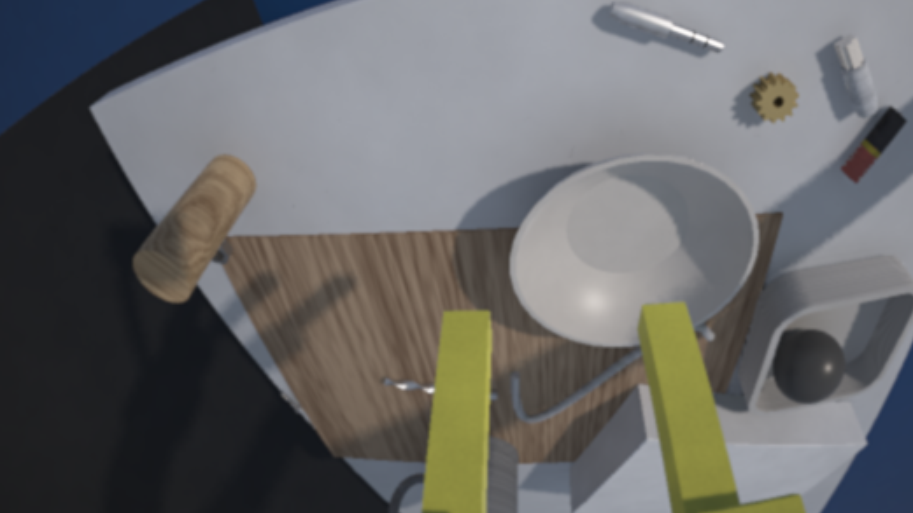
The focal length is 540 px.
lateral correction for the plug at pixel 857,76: right: 0.17 m
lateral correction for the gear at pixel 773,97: right: 0.12 m
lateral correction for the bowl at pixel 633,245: right: 0.06 m
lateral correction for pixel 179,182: left: 0.23 m
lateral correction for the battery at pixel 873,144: right: 0.20 m
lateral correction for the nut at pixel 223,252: left: 0.20 m
